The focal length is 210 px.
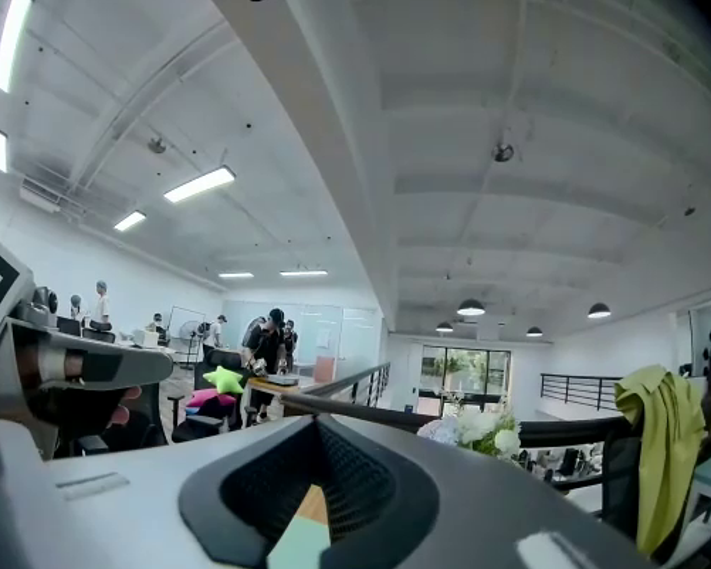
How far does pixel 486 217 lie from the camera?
3.525 m

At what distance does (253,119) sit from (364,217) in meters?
1.975

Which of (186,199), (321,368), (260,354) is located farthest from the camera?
(186,199)

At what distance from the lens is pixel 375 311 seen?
5.378 m

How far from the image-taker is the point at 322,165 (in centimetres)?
112.6

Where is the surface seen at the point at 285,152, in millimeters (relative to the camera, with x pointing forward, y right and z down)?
(2638, -888, -1839)

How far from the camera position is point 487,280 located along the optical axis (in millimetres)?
5189

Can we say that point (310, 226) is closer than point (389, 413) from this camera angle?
No

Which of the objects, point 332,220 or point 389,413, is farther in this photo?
point 332,220

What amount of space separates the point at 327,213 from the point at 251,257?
9.742 ft

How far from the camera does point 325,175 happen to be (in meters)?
1.198

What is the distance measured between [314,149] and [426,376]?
740.4 cm

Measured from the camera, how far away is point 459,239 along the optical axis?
418.6 cm

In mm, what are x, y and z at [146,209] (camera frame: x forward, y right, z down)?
(3329, -4481, -1850)

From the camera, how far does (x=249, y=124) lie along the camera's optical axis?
2.126 metres

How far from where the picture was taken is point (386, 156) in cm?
263.7

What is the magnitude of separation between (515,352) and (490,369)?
1.079 m

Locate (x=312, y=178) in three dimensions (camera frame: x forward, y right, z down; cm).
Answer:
(315.2, -61.6, -166.8)

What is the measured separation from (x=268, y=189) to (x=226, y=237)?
7.516ft

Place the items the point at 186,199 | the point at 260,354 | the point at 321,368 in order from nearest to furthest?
the point at 260,354, the point at 321,368, the point at 186,199

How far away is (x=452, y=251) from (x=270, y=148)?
383.5 centimetres

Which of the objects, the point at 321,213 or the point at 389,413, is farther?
the point at 321,213

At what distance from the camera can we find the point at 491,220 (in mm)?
3565
